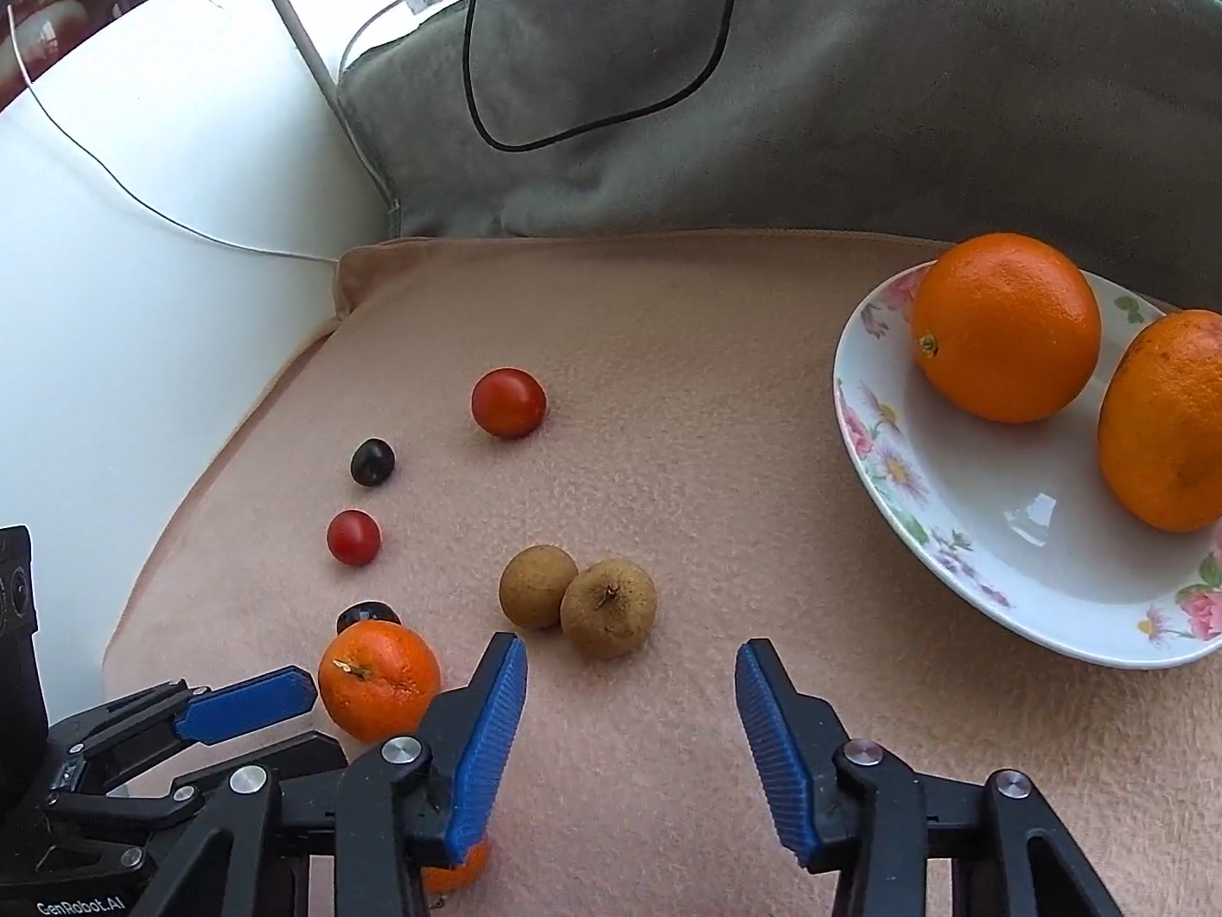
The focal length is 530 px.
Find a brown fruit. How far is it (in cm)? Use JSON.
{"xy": [610, 601], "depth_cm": 14.2}
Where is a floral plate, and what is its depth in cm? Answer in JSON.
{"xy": [1008, 512], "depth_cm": 13.4}
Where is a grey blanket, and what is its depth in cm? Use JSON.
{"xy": [941, 149], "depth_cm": 15.5}
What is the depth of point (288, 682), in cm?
15.8
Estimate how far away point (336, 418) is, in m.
0.297
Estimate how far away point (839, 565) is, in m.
0.150
